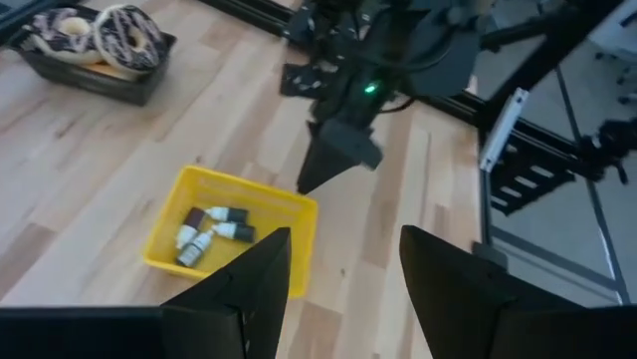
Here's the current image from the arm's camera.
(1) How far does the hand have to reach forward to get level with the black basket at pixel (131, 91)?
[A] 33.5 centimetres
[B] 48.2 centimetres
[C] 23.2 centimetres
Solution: [A] 33.5 centimetres
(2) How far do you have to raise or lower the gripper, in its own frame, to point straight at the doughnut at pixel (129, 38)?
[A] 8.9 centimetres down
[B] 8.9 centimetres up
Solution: [B] 8.9 centimetres up
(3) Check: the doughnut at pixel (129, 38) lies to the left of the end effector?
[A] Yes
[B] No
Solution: [A] Yes
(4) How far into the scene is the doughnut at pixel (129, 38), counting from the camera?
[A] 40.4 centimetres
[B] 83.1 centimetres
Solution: [A] 40.4 centimetres
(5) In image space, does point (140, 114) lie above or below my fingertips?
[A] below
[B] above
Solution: [B] above
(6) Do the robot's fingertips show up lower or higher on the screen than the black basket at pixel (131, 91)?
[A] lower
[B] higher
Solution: [A] lower
